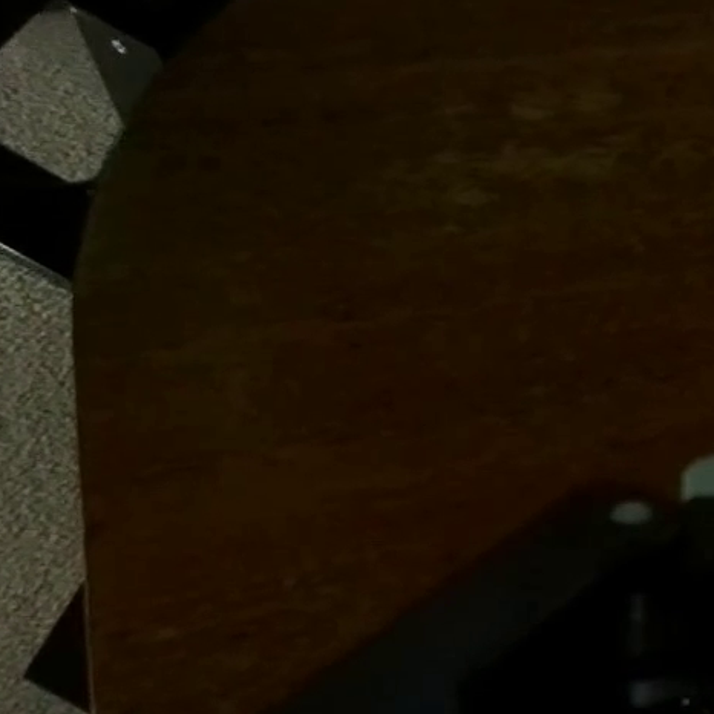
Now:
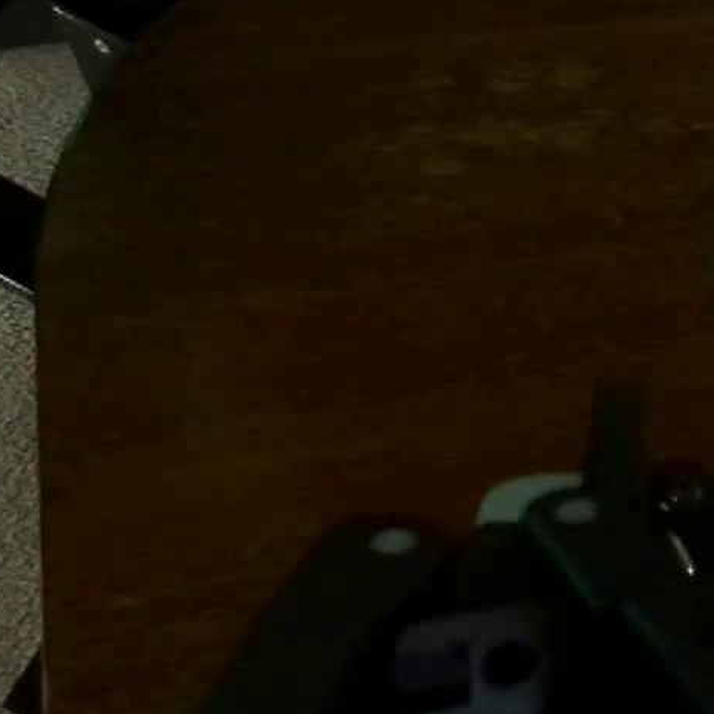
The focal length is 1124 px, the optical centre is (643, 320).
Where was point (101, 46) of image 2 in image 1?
[119, 47]
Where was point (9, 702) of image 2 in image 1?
[30, 672]
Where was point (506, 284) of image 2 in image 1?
[530, 314]
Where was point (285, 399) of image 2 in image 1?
[317, 431]
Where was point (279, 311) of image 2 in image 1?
[310, 344]
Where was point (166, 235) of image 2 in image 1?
[198, 267]
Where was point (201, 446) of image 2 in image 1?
[237, 479]
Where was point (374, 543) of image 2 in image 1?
on the gripper
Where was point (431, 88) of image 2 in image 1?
[455, 114]
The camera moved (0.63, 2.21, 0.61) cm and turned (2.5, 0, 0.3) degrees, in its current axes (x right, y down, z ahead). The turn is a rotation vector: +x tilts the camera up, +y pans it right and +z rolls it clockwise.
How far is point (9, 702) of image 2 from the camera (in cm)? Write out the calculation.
Match in image 1: (30, 672)
Lens distortion: small
Without the rotation = (30, 672) rotated by (-2.5, 0, -0.3) degrees = (23, 730)
Shift in y = 730 - 702 = 28 px
Pixels from centre = 730 - 320 = 410 px
Depth = (focal length * move down - pixels from centre * move ahead) / shift = (1124 * 2.21 - 410 * 0.61) / 28 = (2484.04 - 250.1) / 28 = 2233.94 / 28 = 79.8 cm
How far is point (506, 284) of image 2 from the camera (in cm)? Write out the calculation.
Match in image 1: (530, 314)
Lens distortion: small
Without the rotation = (530, 314) rotated by (-2.5, 0, -0.3) degrees = (530, 364)
Shift in y = 364 - 284 = 80 px
Pixels from centre = 364 - 320 = 44 px
Depth = (focal length * move down - pixels from centre * move ahead) / shift = (1124 * 2.21 - 44 * 0.61) / 80 = (2484.04 - 26.84) / 80 = 2457.2 / 80 = 30.7 cm
